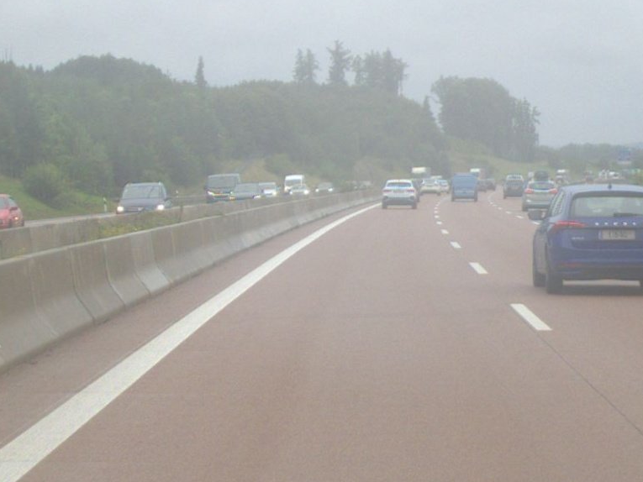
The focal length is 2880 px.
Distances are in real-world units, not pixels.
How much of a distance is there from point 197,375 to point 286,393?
1.90 metres

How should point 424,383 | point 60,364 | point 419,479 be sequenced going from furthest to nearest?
1. point 60,364
2. point 424,383
3. point 419,479

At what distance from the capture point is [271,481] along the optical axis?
48.1 ft

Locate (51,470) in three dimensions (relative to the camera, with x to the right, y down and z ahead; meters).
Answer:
(-1.40, 1.19, 15.03)

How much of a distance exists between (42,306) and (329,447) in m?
8.49

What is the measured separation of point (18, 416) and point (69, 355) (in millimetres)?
6219

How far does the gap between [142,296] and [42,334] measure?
28.7ft

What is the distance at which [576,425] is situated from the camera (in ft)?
58.8

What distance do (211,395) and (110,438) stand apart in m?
3.20

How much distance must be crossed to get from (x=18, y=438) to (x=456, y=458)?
8.76 feet

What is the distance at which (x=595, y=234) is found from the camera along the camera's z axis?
36.3 meters

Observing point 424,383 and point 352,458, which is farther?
point 424,383

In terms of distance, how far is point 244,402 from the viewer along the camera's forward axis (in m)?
19.5

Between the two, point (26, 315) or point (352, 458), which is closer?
point (352, 458)

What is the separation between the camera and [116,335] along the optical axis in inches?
1089

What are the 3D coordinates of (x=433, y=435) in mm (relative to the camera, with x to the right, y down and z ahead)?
(666, 1149, 17154)

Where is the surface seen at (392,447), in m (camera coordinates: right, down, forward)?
(0.40, 1.18, 16.53)

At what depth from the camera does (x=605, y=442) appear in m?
16.8

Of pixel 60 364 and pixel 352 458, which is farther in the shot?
pixel 60 364

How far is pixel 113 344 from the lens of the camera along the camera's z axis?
85.7 ft

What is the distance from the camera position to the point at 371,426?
17895 mm

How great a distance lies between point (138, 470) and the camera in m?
15.3

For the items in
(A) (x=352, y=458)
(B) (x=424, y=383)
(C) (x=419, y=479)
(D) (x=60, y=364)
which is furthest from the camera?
(D) (x=60, y=364)
